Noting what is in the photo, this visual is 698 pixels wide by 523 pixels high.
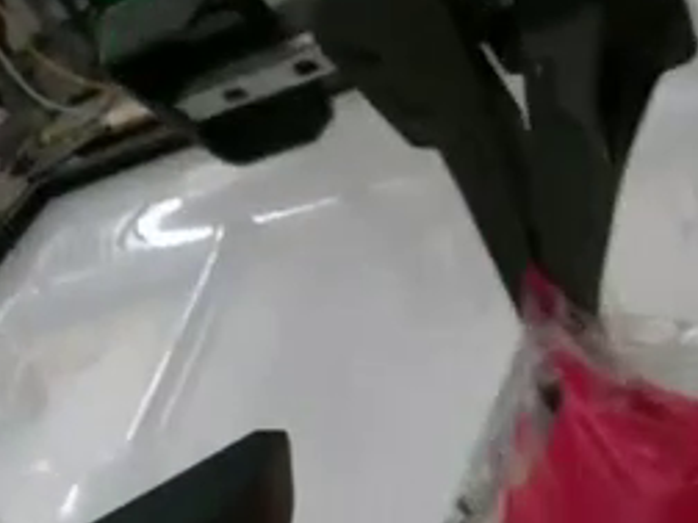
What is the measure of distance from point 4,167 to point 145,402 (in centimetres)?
451.5

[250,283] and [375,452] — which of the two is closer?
[375,452]

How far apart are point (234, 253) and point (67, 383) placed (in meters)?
0.117

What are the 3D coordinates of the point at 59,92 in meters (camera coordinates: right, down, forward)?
(-1.543, -0.904, 5.163)

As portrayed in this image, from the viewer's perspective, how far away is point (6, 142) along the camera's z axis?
16.091 ft

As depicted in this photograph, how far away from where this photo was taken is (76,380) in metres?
0.501

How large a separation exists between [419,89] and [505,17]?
0.099 feet

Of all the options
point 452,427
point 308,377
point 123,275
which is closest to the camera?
point 452,427

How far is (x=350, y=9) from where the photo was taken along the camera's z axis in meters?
0.180

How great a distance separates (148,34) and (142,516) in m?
0.144

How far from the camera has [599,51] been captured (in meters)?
0.168

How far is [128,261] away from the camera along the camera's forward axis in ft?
1.969

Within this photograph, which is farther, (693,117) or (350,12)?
(693,117)

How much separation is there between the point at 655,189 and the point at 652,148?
3.8 cm

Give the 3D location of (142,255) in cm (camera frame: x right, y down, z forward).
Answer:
(-13.0, -0.2, 59.9)

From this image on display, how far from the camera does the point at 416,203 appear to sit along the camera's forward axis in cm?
49.1

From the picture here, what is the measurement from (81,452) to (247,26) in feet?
0.956

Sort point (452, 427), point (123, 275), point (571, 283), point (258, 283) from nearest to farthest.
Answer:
1. point (571, 283)
2. point (452, 427)
3. point (258, 283)
4. point (123, 275)

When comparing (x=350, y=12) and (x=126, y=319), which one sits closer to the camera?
(x=350, y=12)

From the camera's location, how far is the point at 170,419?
427mm

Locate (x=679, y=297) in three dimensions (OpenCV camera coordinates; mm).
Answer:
(128, 14, 335)

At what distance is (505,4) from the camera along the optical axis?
192mm

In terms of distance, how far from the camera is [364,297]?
0.439m
